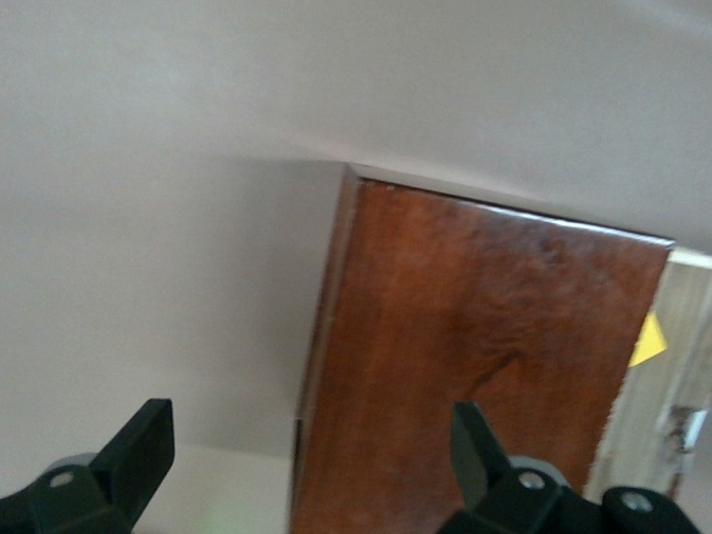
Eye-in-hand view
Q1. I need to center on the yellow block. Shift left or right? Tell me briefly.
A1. To center on the yellow block, the arm must translate right.

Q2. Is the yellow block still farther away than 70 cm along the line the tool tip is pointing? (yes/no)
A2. no

